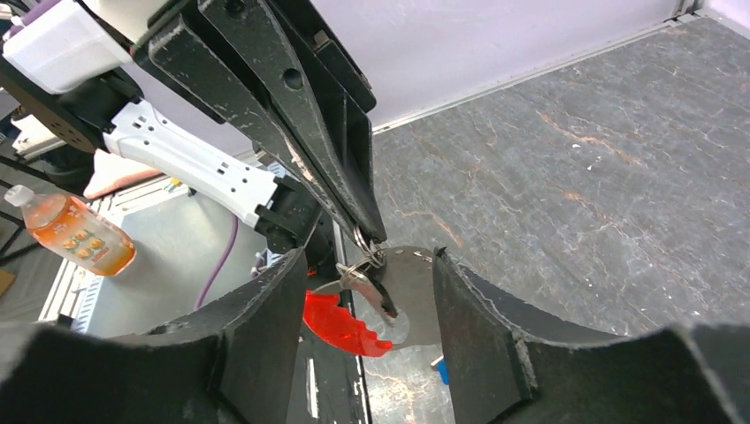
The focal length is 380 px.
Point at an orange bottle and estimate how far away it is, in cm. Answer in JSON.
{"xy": [69, 229], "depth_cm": 60.4}
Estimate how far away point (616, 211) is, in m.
0.49
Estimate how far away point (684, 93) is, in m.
0.57
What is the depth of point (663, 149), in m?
0.53
